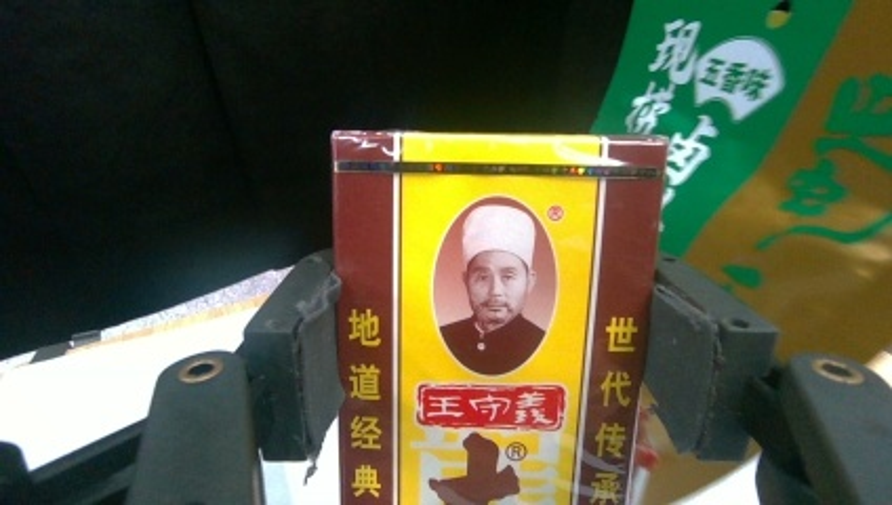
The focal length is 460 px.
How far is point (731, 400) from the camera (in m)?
0.069
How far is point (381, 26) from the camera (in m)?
0.995
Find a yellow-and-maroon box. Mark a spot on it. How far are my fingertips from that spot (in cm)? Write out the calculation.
Where the fingertips would meet: pixel (481, 278), depth ≈ 11.2 cm
Yellow-and-maroon box: pixel (497, 226), depth ≈ 8.2 cm
Forward = object depth - fingertip depth = 8.2 - 11.2 = -3.0 cm
Right of the fingertips ≈ 0.1 cm
Down from the fingertips ≈ -1.1 cm
Total distance = √(forward² + right² + down²) = √((-3.0)² + 0.1² + (-1.1)²) = 3.2 cm
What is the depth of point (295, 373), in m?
0.069
